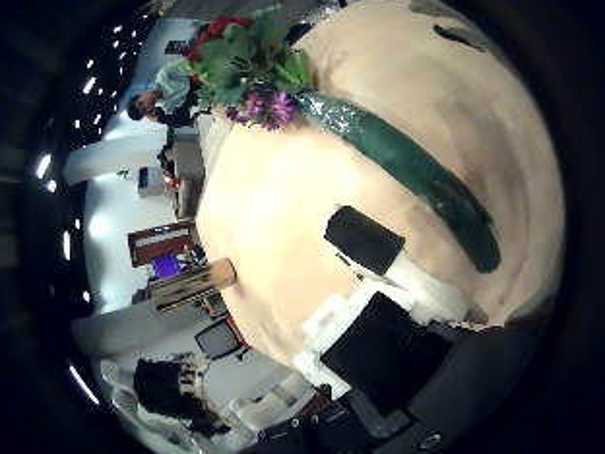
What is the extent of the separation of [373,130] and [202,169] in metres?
3.048

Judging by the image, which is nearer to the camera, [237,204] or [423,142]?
[423,142]

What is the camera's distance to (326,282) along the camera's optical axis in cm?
22.9

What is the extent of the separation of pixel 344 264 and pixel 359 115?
183mm

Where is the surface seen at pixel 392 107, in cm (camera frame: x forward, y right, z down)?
(11.7, 10.2, -13.3)

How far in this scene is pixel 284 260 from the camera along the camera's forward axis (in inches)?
11.22

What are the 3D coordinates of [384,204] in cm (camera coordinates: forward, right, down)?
(15.3, 9.4, -2.5)

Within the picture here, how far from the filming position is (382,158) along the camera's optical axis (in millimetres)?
113

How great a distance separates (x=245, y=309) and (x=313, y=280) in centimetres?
41.4

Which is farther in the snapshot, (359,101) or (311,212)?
(311,212)

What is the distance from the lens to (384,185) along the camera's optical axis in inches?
5.84

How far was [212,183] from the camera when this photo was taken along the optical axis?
1.512 feet

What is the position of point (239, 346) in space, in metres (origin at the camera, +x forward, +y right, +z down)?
(1.468, -0.801, 1.548)

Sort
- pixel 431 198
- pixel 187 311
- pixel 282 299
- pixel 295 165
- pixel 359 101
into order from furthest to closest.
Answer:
pixel 187 311
pixel 282 299
pixel 295 165
pixel 359 101
pixel 431 198

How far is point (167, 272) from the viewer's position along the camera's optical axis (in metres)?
1.295

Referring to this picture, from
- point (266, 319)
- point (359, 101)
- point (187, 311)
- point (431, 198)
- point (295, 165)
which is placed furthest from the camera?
point (187, 311)

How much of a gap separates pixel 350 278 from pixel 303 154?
7.68 inches

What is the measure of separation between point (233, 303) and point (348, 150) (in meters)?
0.705

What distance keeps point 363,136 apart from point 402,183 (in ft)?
0.181

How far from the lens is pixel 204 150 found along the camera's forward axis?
227.4 cm

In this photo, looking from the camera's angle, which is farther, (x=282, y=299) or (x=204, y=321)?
(x=204, y=321)

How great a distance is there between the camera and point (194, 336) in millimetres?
1249

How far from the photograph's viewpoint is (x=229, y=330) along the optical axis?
1.514 m
